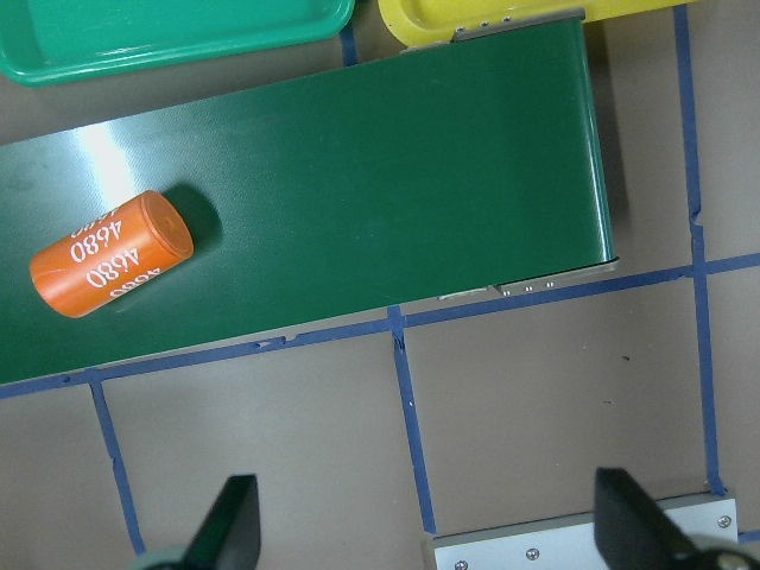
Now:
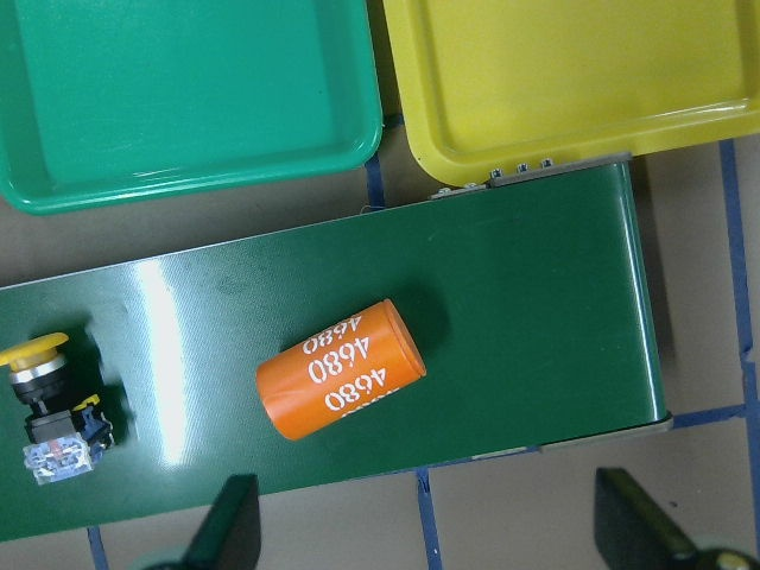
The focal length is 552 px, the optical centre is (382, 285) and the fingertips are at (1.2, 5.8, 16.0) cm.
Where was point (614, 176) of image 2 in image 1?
[567, 31]
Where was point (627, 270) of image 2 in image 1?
[578, 118]
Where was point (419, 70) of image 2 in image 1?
out of view
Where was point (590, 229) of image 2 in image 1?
[546, 81]
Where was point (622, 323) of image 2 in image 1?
[572, 169]
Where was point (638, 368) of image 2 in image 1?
[586, 211]
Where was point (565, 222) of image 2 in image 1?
[522, 74]
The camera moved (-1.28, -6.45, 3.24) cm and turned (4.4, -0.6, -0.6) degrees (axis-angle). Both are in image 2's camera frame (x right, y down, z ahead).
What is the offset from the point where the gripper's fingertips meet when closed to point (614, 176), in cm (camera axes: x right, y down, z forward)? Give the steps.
In image 1: (567, 31)
Lens distortion: small
With the camera's turn undone = (567, 31) rotated by (-4.4, 0.6, 0.6) degrees = (570, 82)
Parallax in y = 82 - 176 = -94 px
Pixels from centre = 82 - 285 = -203 px
Depth = (focal length · move down - pixels from centre · move ahead) / parallax = (552 · (-6.45) - (-203) · 3.24) / (-94) = (-3560.4 - (-657.72)) / (-94) = -2902.68 / (-94) = 30.9 cm
Right of the camera = (x - centre x) · depth / focal length = (614 - 382) · 30.9 / 552 = 13.0 cm
Down from the camera = (y - centre y) · depth / focal length = (176 - 285) · 30.9 / 552 = -6.1 cm
From the fingertips = (right, down, depth) - fingertips = (13.0, -6.1, 30.9) - (1.2, 5.8, 16.0) = (11.8, -11.9, 14.9) cm
Would closing now pinch that exact spot? no
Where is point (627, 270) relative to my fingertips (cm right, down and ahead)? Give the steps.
In image 1: (578, 118)
Lens distortion: small
With the camera's turn undone = (578, 118) rotated by (-4.4, 0.6, 0.6) degrees = (582, 165)
Parallax in y = 165 - 270 = -105 px
Pixels from centre = 165 - 285 = -120 px
Depth = (focal length · move down - pixels from centre · move ahead) / parallax = (552 · (-6.45) - (-120) · 3.24) / (-105) = (-3560.4 - (-388.8)) / (-105) = -3171.6 / (-105) = 30.2 cm
Right of the camera = (x - centre x) · depth / focal length = (627 - 382) · 30.2 / 552 = 13.4 cm
Down from the camera = (y - centre y) · depth / focal length = (270 - 285) · 30.2 / 552 = -0.8 cm
From the fingertips = (right, down, depth) - fingertips = (13.4, -0.8, 30.2) - (1.2, 5.8, 16.0) = (12.2, -6.6, 14.2) cm
Would closing now pinch that exact spot? no
